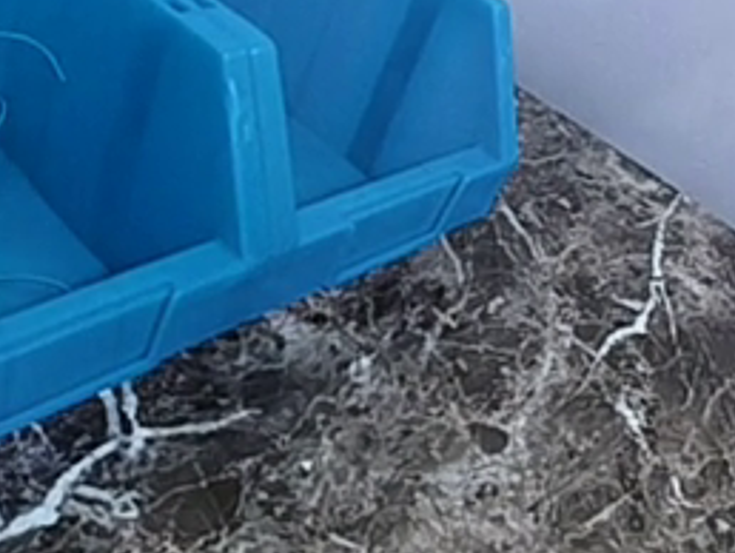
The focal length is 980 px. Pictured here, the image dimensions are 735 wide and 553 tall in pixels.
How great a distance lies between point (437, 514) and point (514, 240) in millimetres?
183

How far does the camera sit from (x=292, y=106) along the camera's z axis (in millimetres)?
482

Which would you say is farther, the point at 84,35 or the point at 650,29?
the point at 650,29

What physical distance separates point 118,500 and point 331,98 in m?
0.24

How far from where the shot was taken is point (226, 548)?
0.958ft

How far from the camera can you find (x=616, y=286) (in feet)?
1.58

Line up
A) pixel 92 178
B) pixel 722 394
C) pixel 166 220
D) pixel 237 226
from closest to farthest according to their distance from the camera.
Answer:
1. pixel 237 226
2. pixel 166 220
3. pixel 92 178
4. pixel 722 394

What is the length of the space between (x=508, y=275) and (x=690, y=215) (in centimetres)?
18.1

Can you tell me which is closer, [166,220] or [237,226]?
[237,226]

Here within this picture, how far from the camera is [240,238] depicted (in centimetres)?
30.5

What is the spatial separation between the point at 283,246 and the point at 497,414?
0.390 feet

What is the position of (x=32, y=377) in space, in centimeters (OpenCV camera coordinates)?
(-9.4, 2.9, 26.2)

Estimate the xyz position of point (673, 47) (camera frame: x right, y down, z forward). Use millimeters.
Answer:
(210, -153, 632)

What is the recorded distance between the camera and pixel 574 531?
34.9cm

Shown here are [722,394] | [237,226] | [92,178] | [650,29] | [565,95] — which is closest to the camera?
[237,226]

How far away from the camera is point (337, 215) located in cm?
34.6

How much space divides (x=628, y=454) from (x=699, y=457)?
0.132 ft

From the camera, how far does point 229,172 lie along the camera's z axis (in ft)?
0.98

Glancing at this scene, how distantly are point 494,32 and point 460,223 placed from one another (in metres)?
0.08

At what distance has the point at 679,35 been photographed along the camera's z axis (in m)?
0.63

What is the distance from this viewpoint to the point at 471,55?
40.8 centimetres

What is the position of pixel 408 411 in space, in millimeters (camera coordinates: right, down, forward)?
(16, 51, 366)
